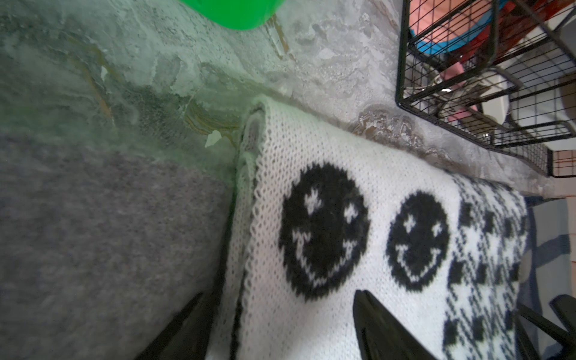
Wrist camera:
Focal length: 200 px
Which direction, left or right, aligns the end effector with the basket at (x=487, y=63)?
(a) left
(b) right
(b) right
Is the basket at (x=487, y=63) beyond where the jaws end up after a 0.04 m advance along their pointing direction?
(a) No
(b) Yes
(b) Yes
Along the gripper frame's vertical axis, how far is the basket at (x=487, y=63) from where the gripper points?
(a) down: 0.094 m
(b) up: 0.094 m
(b) up: 0.094 m
